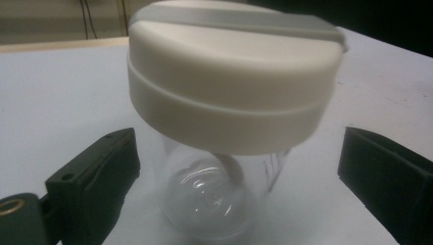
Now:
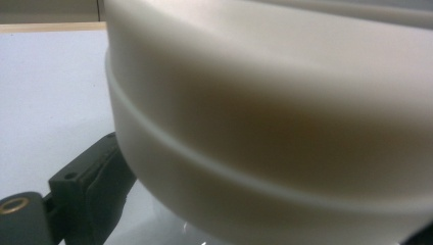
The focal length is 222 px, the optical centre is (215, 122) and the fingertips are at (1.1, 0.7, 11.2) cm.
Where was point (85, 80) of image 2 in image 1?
[85, 89]
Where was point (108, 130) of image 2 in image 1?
[107, 130]
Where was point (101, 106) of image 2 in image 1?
[101, 111]
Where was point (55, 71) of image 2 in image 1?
[59, 84]
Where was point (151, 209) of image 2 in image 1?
[153, 184]
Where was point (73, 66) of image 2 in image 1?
[74, 79]
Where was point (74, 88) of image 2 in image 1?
[76, 97]
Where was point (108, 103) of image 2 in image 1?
[108, 108]
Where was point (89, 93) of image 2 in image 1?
[90, 100]
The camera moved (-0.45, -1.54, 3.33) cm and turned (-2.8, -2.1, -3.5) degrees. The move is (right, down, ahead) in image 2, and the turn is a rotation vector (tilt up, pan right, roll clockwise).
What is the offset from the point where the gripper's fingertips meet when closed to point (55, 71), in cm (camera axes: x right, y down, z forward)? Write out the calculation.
Match in image 1: (59, 84)
Lens distortion: small
Without the rotation = (59, 84) rotated by (2.8, 2.1, 3.5) degrees = (72, 65)
Shift in x = 72 - 55 = 17 px
Pixels from centre = 72 - 215 = -143 px
Depth = (focal length · move right - pixels from centre · move ahead) / shift = (222 · (-0.45) - (-143) · 3.33) / 17 = (-99.9 - (-476.19)) / 17 = 376.29 / 17 = 22.1 cm
Right of the camera ≈ -16.1 cm
Down from the camera ≈ -5.1 cm
From the fingertips = (right, down, depth) - fingertips = (-16.1, -5.1, 22.1) - (1.1, 0.7, 11.2) = (-17.2, -5.8, 10.9) cm
Between the fingers? no
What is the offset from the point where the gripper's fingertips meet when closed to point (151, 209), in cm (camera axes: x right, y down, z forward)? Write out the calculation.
Match in image 1: (153, 184)
Lens distortion: small
Without the rotation = (153, 184) rotated by (2.8, 2.1, 3.5) degrees = (159, 168)
Shift in y = 168 - 209 = -41 px
Pixels from centre = 168 - 122 = 46 px
Depth = (focal length · move down - pixels from centre · move ahead) / shift = (222 · (-1.54) - 46 · 3.33) / (-41) = (-341.88 - 153.18) / (-41) = -495.06 / (-41) = 12.1 cm
Right of the camera = (x - centre x) · depth / focal length = (151 - 215) · 12.1 / 222 = -3.5 cm
Down from the camera = (y - centre y) · depth / focal length = (209 - 122) · 12.1 / 222 = 4.7 cm
From the fingertips = (right, down, depth) - fingertips = (-3.5, 4.7, 12.1) - (1.1, 0.7, 11.2) = (-4.6, 4.0, 0.9) cm
Between the fingers? no
